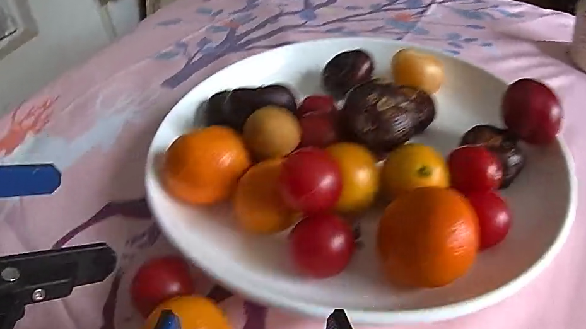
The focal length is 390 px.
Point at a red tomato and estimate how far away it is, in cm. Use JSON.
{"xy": [310, 175], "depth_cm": 15.8}
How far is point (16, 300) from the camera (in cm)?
11.4
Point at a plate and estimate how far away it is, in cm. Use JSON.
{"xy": [253, 266], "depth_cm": 18.4}
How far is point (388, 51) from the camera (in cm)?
28.5
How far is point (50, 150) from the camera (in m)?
0.324
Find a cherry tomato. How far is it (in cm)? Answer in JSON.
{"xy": [320, 240], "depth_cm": 16.4}
